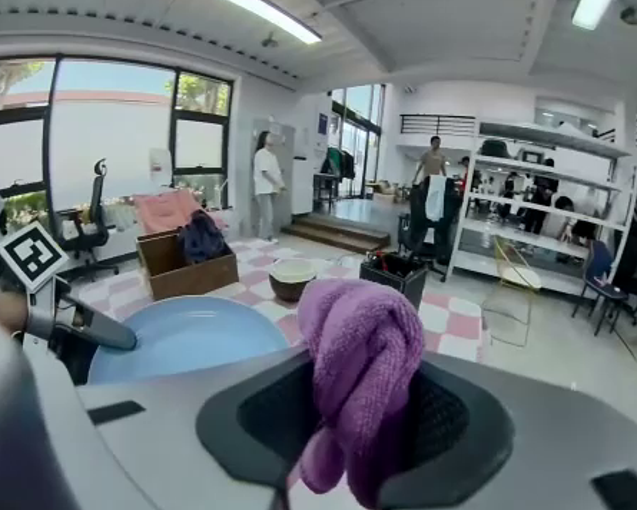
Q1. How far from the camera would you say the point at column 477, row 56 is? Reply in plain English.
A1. Looks like 1.59 metres.

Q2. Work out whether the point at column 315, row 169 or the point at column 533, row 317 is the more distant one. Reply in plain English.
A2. It would be the point at column 315, row 169.

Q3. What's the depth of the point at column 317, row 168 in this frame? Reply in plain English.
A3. Roughly 4.43 metres from the viewpoint.

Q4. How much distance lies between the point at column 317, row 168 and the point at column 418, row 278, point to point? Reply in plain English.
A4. It's about 4.53 metres.

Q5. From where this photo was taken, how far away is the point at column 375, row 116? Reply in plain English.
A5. Estimated at 4.85 metres.

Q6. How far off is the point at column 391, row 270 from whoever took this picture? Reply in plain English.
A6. The depth is 0.38 metres.

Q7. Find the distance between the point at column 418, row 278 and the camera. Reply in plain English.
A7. 0.32 metres from the camera.

